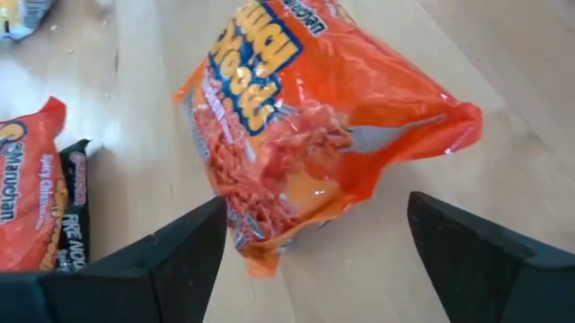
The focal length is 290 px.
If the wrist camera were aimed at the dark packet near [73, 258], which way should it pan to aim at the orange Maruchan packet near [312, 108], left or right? right
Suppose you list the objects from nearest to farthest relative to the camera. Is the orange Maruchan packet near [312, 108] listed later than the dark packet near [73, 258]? no
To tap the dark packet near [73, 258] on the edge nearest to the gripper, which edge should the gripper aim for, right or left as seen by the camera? right
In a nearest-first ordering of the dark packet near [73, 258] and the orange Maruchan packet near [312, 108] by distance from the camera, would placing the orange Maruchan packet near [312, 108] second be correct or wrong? wrong
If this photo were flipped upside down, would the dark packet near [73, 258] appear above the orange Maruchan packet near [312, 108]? yes
